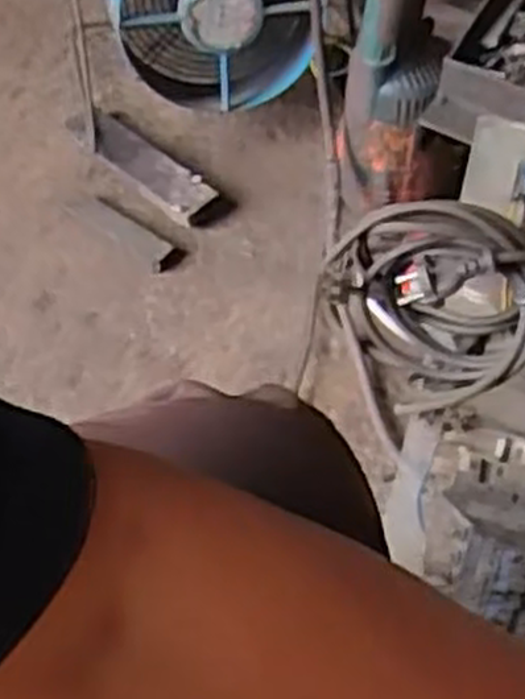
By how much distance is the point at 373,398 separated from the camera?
942mm

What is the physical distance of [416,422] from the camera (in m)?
0.789

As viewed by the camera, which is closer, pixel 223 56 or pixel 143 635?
pixel 143 635

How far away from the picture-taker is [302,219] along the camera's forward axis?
3.371ft

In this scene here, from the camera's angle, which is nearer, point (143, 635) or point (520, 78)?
point (143, 635)

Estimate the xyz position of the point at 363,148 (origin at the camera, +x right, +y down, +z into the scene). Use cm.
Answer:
(9.1, -18.3, 93.6)

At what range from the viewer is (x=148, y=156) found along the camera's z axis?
104.1 cm

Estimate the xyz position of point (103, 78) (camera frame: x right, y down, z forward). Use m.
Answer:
(-0.174, -0.298, 1.143)

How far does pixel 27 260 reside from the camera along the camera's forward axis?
1.004 meters

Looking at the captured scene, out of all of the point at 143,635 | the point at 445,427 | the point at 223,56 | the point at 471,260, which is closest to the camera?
the point at 143,635

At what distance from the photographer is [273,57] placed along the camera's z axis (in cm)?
105.3

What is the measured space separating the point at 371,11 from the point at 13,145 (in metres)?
0.430

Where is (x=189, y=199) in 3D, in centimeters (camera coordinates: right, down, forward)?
(-7.1, -14.5, 101.2)

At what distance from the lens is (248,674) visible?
28.5 centimetres

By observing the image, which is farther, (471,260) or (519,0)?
(519,0)

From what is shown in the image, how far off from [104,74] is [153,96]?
8.8 centimetres

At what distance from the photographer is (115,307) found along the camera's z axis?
3.250ft

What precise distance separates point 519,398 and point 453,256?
28.1 cm

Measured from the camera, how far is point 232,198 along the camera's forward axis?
1.035 meters

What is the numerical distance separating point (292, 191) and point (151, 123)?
17.4cm

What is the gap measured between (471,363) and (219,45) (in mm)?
442

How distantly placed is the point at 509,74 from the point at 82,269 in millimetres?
438

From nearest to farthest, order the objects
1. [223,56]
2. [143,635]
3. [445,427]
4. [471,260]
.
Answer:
[143,635]
[471,260]
[445,427]
[223,56]
